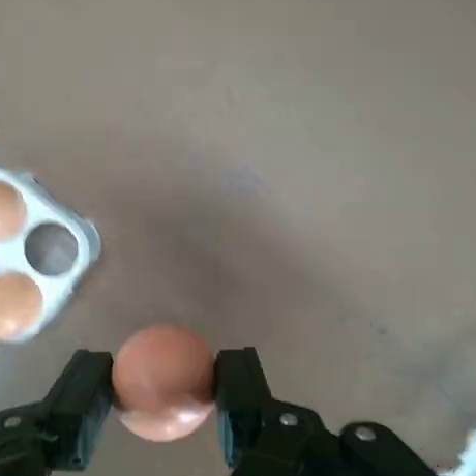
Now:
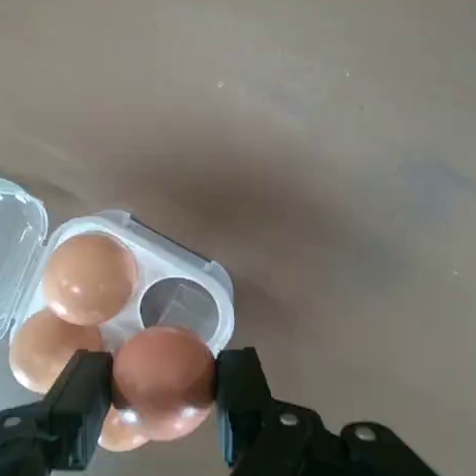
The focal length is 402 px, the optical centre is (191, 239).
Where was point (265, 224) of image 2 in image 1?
[128, 198]
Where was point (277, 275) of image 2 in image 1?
[133, 237]
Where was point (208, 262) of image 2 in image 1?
[81, 218]
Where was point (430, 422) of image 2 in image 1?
hidden
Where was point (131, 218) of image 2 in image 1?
[33, 179]
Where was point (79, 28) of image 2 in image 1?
[15, 39]
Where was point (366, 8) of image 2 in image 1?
[207, 62]
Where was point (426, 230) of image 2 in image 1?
[237, 217]
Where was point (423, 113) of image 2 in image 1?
[238, 136]
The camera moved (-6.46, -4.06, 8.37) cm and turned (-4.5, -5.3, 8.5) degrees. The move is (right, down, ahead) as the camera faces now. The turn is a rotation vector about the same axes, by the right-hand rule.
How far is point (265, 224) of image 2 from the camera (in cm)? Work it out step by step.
In image 1: (128, 198)
Lens distortion: small
Without the rotation = (128, 198) rotated by (4.5, 5.3, -8.5) degrees = (157, 174)
Shift in x = 157 − 265 = -108 px
Pixels from centre = 157 − 191 = -34 px
Depth = (focal length × move right − pixels from centre × move ahead) ÷ shift = (402 × (-6.46) − (-34) × 8.37) ÷ (-108) = (-2596.92 − (-284.58)) ÷ (-108) = -2312.34 ÷ (-108) = 21.4 cm
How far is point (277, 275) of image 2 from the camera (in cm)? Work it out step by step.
In image 1: (133, 237)
Lens distortion: small
Without the rotation = (133, 237) rotated by (4.5, 5.3, -8.5) degrees = (168, 211)
Shift in x = 168 − 277 = -109 px
Pixels from centre = 168 − 191 = -23 px
Depth = (focal length × move right − pixels from centre × move ahead) ÷ shift = (402 × (-6.46) − (-23) × 8.37) ÷ (-109) = (-2596.92 − (-192.51)) ÷ (-109) = -2404.41 ÷ (-109) = 22.1 cm
